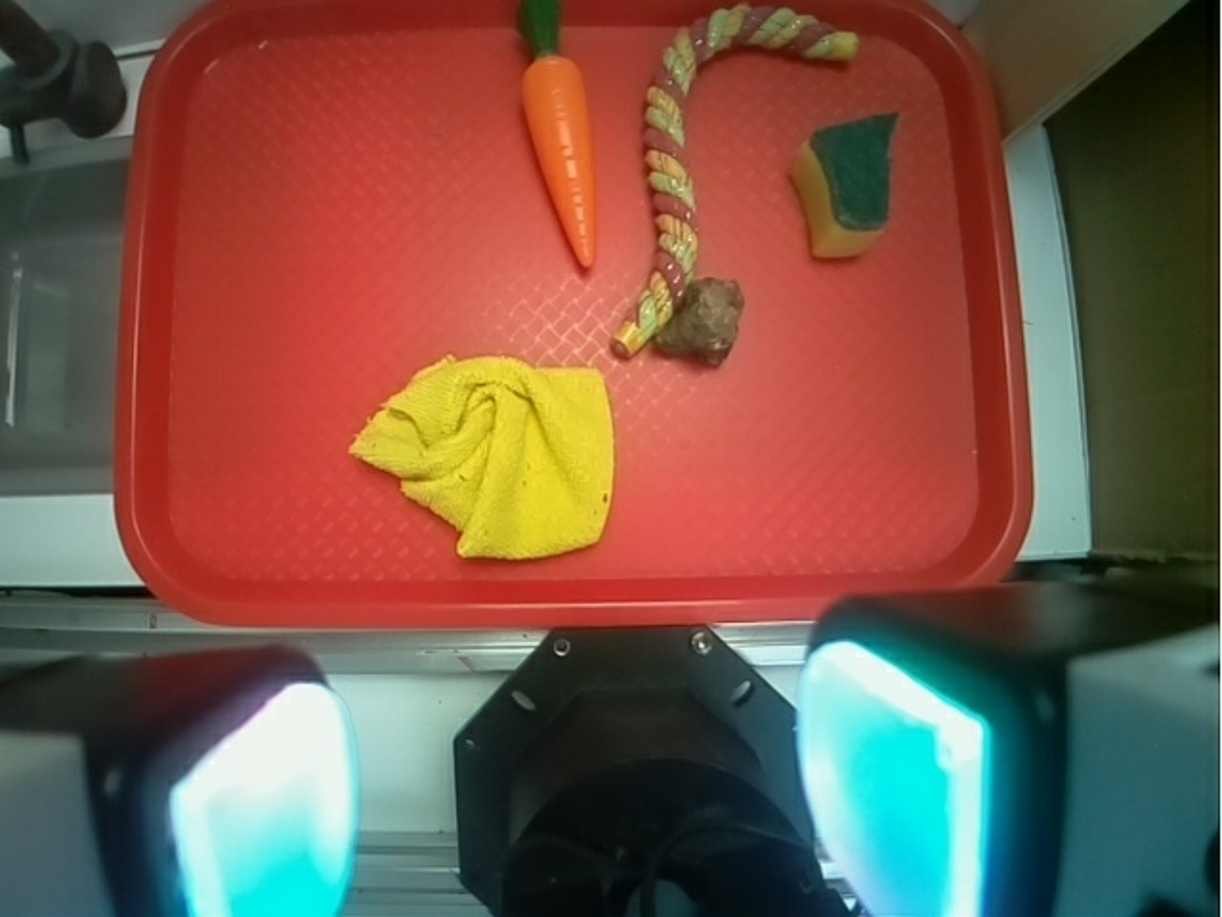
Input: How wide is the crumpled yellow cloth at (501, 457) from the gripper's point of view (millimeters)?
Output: 110 millimeters
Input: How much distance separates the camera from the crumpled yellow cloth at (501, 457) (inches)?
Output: 10.3 inches
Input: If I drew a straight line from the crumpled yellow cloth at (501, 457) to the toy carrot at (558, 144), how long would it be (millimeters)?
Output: 140 millimeters
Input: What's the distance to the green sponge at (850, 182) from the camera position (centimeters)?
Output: 26.3 centimeters
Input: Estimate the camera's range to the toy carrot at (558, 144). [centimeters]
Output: 27.3 centimeters
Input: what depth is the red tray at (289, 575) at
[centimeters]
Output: 27.8 centimeters
